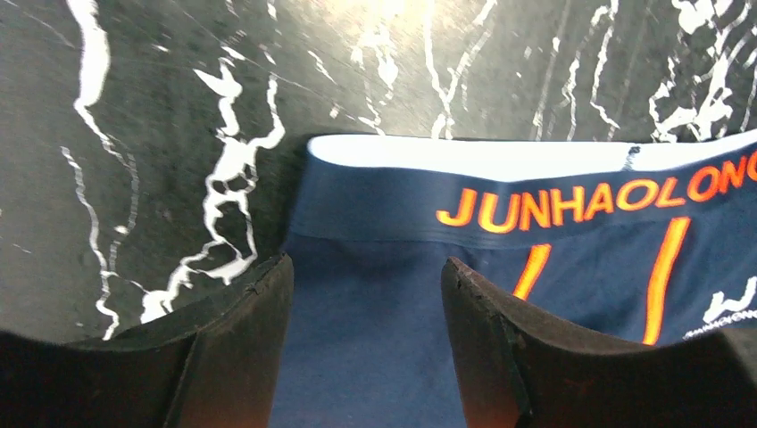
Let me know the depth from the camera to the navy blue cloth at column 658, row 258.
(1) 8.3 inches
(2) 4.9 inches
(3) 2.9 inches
(1) 8.3 inches
